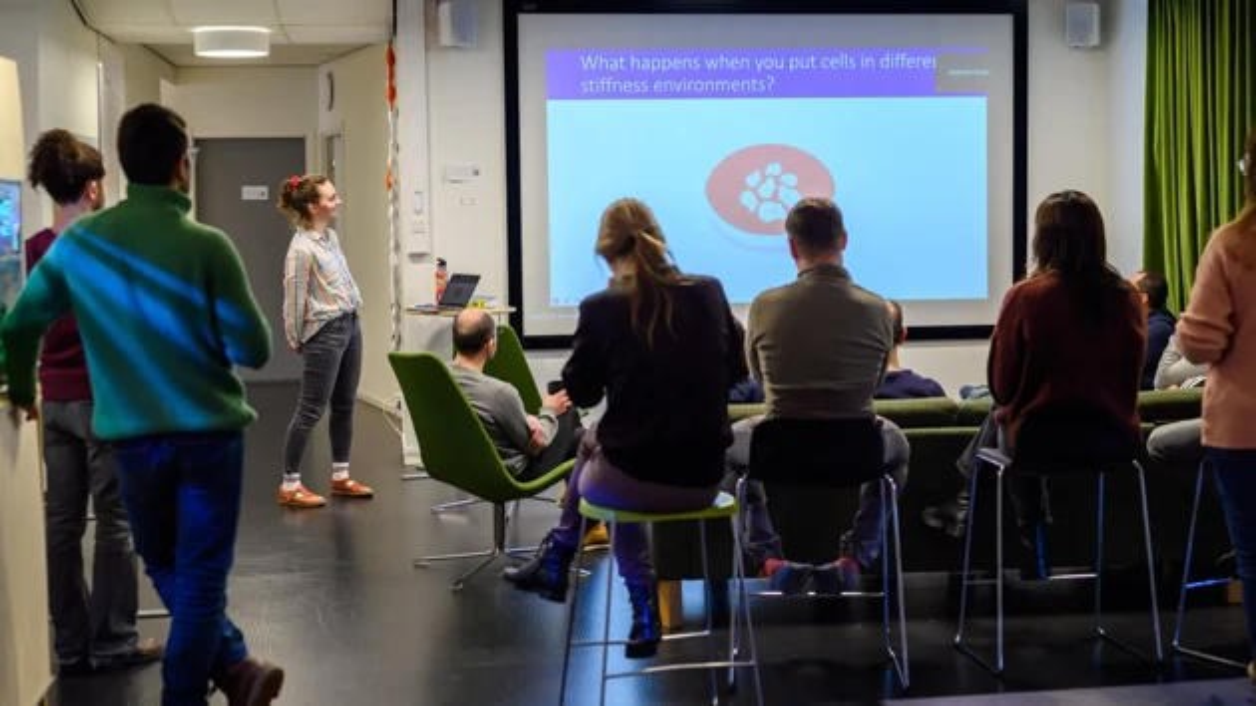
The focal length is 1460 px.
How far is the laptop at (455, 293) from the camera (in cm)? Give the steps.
Edges: (470, 274), (444, 310)
Physical span ~ 22.6 cm
Apparent span = sqrt((470 - 444)**2 + (310 - 274)**2) = 44 px
Distance from the camera = focal length * physical span / apparent span = 1460 * 22.6 / 44 = 749.9 cm
